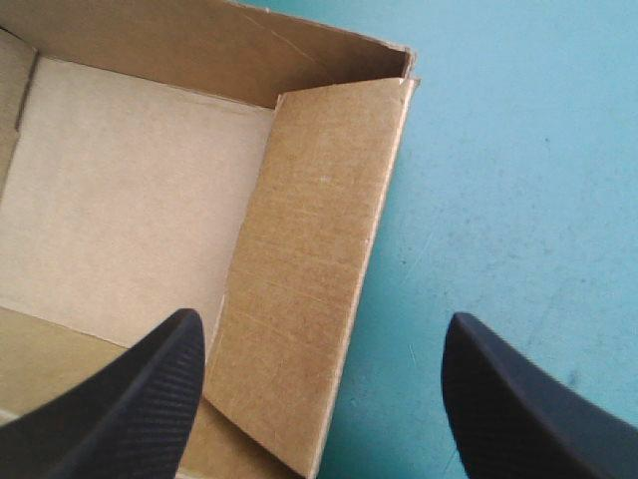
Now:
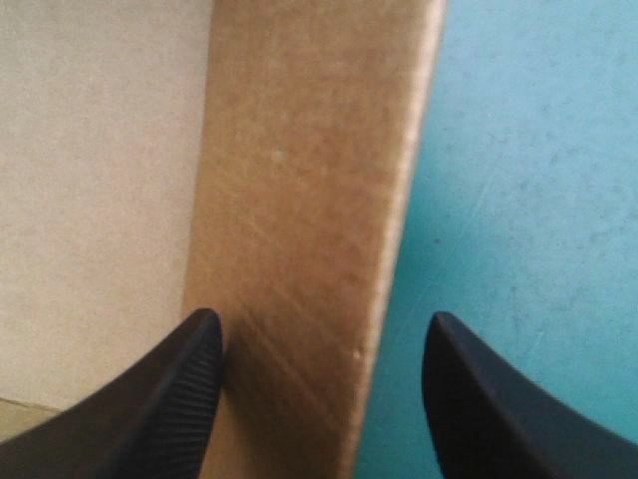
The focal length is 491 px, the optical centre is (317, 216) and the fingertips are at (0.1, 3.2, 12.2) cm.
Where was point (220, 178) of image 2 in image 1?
[277, 195]
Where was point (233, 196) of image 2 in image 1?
[288, 201]
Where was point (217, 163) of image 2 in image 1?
[274, 189]
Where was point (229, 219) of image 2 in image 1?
[284, 213]
